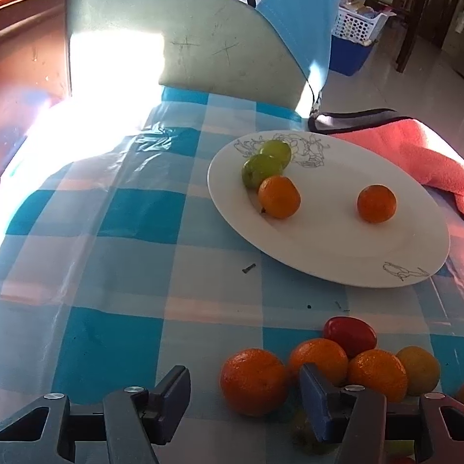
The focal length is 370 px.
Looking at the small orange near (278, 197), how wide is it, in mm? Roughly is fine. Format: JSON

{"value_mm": 28}

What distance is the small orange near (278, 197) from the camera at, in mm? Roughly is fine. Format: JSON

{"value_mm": 250}

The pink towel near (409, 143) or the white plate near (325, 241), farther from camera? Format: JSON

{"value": "pink towel"}

